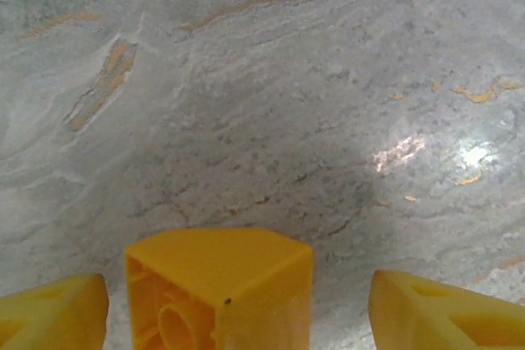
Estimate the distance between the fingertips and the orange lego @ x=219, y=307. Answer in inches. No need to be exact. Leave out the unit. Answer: 1
